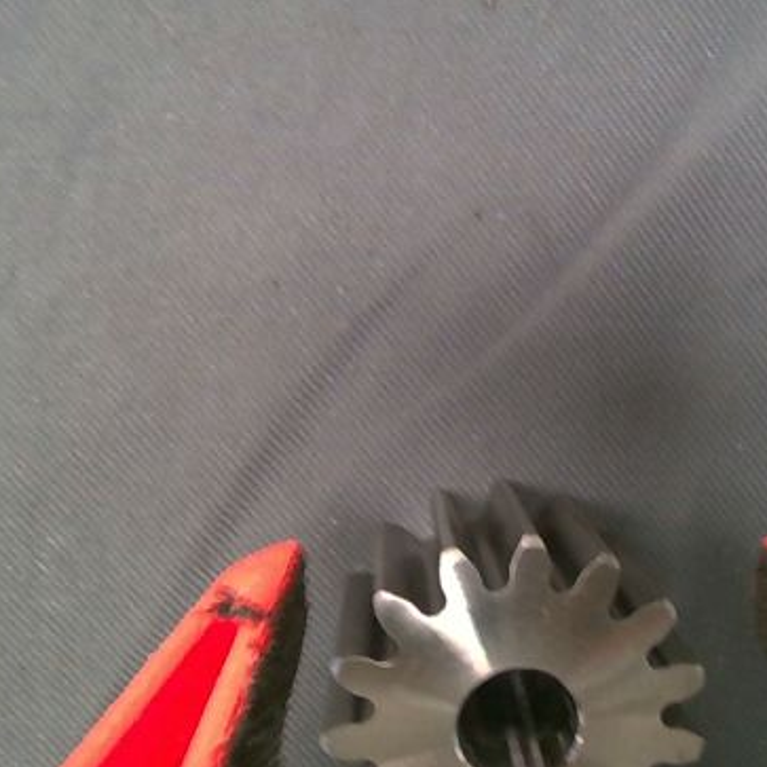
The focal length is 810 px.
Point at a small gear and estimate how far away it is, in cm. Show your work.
Position in the image: (512, 734)
Endpoints: (337, 677), (702, 677)
Size in the image = 702 − 337 = 365 px
Actual size ≈ 4.7 cm
Distance = focal length × actual size ÷ size in the image = 810 × 4.7 ÷ 365 = 10.4 cm
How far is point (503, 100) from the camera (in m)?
0.12
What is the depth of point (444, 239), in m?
0.12
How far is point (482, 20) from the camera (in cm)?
12.2
